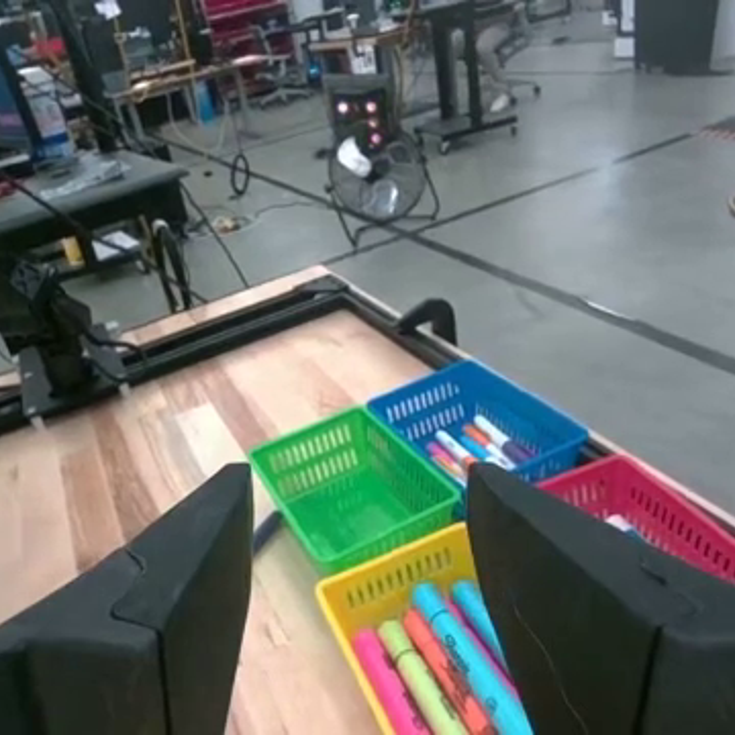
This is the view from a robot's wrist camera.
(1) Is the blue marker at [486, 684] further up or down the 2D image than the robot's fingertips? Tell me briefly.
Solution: The blue marker at [486, 684] is further down in the 2D image.
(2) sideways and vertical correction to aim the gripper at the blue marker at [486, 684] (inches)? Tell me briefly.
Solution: Just 3.7 inches to the right and 9.2 inches down.
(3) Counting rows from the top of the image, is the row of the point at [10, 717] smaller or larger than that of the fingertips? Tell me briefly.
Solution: The row number is larger for the point at [10, 717].
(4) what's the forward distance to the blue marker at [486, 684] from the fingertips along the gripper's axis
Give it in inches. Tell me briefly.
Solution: Roughly 7.1 inches.
